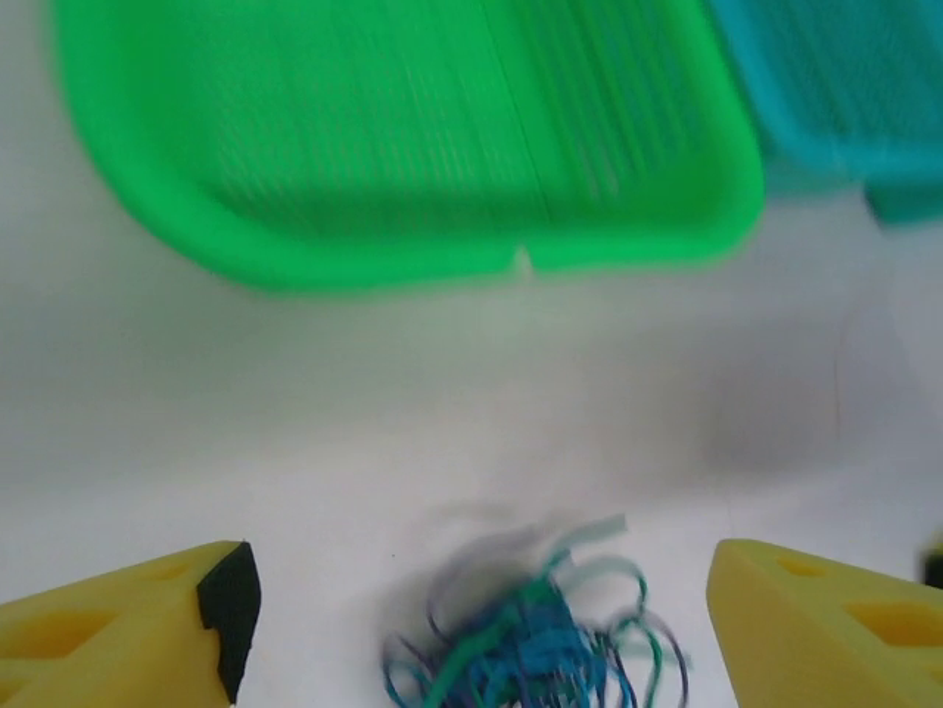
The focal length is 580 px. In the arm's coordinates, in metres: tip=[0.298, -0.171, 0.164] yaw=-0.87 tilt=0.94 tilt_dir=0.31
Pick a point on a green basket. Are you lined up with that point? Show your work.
Green basket: at (305, 143)
Where the gripper would land if lowered vertically: (302, 584)
Offset right in the picture ≈ -0.021 m
Offset up in the picture ≈ 0.189 m
Picture right, in the arm's axes = (cos(yaw), sin(yaw)) = (cos(-0.87), sin(-0.87)) = (0.645, -0.764)
Picture up, in the arm's axes = (-sin(yaw), cos(yaw)) = (0.764, 0.645)
Move = offset right · picture right + offset up · picture up = -0.021 · (0.645, -0.764) + 0.189 · (0.764, 0.645) = (0.131, 0.138) m
Target = tip + move = (0.298, -0.171) + (0.131, 0.138) = (0.429, -0.033) m
Distance to move = √(0.131² + 0.138²) = 0.190 m
Lined up (within 0.02 m)? 0.190 ≥ 0.02, so no
